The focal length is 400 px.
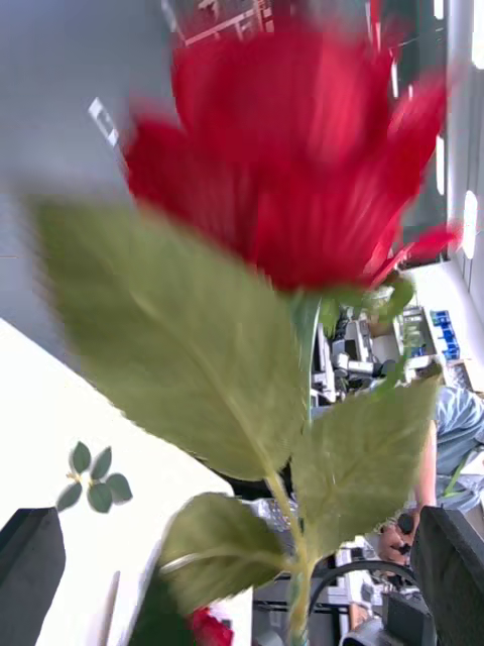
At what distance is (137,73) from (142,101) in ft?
0.660

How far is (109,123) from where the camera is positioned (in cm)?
218.8

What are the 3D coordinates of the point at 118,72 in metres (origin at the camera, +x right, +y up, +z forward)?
(-0.741, 1.534, 2.391)

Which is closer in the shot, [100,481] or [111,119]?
[100,481]

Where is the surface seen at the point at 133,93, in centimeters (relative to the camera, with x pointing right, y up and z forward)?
(-68.4, 148.1, 252.5)

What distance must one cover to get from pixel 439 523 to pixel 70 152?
82.87 inches

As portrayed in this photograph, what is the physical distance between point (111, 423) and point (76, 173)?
1.595m

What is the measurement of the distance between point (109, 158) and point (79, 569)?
2071mm

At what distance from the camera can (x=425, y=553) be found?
0.320ft

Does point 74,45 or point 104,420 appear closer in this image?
point 104,420

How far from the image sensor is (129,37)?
2631 mm

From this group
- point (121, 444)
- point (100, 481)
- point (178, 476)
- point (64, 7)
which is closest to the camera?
point (100, 481)

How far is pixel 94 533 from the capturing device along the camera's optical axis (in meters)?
0.544

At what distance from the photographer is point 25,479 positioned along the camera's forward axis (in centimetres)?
46.1

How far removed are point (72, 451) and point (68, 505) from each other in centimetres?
6.7

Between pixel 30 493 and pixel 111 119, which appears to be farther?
pixel 111 119

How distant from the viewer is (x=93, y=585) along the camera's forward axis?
52.2 centimetres

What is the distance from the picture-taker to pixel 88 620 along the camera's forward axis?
50.5cm

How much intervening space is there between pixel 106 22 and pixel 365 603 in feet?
12.526

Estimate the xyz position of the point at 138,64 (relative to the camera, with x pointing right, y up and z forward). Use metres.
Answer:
(-0.691, 1.773, 2.676)

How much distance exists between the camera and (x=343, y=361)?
7.340 ft

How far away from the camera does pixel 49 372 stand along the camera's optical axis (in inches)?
20.74

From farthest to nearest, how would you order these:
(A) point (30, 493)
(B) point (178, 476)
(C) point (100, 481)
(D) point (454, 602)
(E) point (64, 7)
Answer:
(E) point (64, 7) → (B) point (178, 476) → (C) point (100, 481) → (A) point (30, 493) → (D) point (454, 602)
